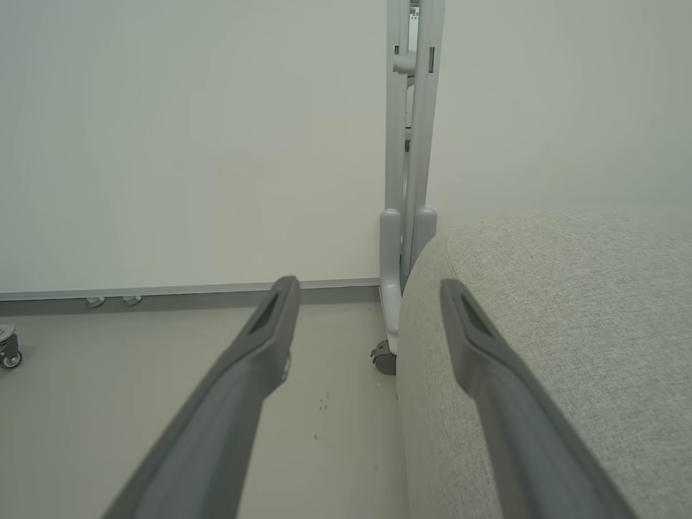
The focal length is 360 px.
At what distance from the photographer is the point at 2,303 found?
81.0 cm

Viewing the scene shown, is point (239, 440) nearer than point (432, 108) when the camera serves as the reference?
Yes

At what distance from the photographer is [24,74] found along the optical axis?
0.534 m

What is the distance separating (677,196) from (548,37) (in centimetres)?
41.9

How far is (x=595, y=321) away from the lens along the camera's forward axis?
0.745 ft

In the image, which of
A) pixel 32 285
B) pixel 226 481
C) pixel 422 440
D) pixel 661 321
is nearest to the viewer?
pixel 226 481

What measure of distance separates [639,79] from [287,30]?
567mm

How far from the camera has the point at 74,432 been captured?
0.560m

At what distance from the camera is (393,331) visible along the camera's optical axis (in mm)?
627

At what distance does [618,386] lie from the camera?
188 millimetres

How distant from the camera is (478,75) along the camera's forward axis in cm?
54.7

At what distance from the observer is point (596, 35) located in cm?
51.6

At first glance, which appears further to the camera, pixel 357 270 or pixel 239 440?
pixel 357 270

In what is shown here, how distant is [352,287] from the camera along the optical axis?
32.90 inches

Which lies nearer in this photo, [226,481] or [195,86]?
[226,481]

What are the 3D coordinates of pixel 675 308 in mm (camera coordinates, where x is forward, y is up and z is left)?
(224, -32, -219)

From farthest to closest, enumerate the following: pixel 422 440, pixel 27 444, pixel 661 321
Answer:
pixel 27 444 > pixel 422 440 > pixel 661 321

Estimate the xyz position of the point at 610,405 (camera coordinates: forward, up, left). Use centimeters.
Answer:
(18.2, -7.8, -14.1)

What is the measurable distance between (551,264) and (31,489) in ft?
2.376

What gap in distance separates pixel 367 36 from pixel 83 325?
81.1cm

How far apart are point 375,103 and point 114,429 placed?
67.2 centimetres

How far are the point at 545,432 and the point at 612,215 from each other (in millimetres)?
379

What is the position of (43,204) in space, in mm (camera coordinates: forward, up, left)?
(647, 102, 558)
